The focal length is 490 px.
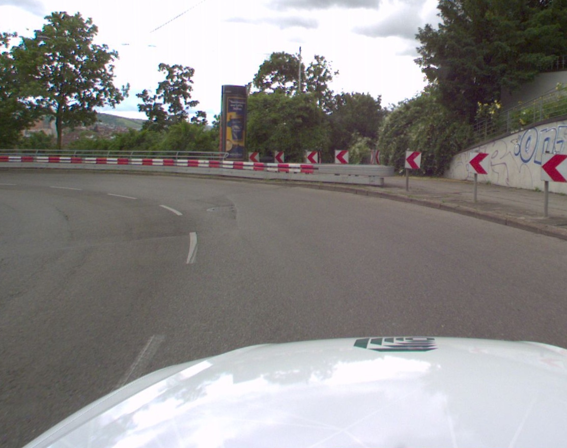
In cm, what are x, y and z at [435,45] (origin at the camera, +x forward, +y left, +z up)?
(1865, -618, 715)

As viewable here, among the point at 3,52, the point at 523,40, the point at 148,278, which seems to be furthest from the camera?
the point at 3,52

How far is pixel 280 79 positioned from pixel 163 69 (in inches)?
380

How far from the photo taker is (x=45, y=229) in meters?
12.8

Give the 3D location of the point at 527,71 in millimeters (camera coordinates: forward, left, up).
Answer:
(16712, -9180, 5591)

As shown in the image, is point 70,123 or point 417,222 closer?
point 417,222

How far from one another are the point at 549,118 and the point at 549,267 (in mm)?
10203

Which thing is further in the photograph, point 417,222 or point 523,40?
point 523,40

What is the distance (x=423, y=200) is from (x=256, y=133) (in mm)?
22484

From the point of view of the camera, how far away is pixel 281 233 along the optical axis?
9632mm

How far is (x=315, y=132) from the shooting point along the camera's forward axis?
34.0m

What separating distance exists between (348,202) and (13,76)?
126 ft

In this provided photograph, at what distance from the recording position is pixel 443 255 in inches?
273

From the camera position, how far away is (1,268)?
859 cm

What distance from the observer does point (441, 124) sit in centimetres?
1936

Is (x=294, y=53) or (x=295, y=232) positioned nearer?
(x=295, y=232)

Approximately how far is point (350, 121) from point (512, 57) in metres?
20.2

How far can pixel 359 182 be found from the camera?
1675cm

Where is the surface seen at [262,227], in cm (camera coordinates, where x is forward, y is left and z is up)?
(1048, 34, -4)

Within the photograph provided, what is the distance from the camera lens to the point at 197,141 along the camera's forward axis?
1399 inches

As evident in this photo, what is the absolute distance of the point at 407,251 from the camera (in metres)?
7.31

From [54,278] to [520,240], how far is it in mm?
6727

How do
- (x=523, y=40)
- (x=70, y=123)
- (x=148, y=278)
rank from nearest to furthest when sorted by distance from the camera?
(x=148, y=278)
(x=523, y=40)
(x=70, y=123)
